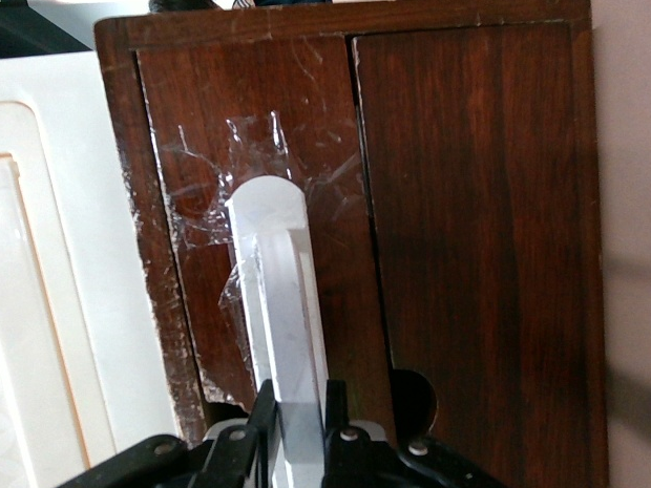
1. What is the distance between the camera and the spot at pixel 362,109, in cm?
I'd say 16.7 cm.
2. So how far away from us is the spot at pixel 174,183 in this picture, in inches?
Maybe 6.2 in.
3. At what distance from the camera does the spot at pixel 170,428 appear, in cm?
The camera is 18.0 cm from the spot at pixel 170,428.
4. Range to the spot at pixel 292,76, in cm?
About 16.1 cm.
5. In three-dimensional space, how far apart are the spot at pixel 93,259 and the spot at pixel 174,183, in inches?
They're about 1.9 in apart.
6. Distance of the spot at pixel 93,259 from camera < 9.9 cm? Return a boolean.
false
